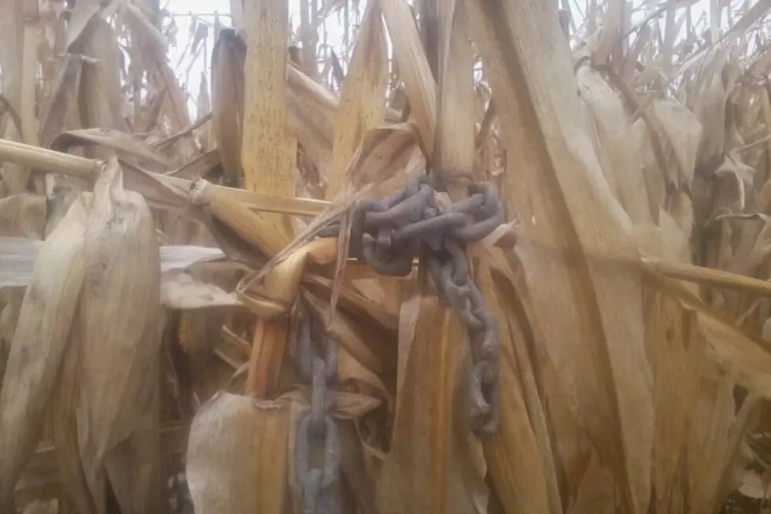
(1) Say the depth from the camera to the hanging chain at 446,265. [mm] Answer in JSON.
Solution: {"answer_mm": 735}
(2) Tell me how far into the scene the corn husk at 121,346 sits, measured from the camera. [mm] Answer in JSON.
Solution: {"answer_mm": 775}
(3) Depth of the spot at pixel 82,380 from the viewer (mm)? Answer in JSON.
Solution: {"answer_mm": 789}
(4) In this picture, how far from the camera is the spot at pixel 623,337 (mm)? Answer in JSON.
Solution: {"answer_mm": 800}
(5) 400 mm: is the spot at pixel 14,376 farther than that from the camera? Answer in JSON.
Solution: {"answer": true}
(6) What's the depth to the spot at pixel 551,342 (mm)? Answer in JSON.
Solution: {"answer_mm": 801}
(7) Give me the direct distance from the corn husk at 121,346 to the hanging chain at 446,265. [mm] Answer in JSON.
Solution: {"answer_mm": 236}
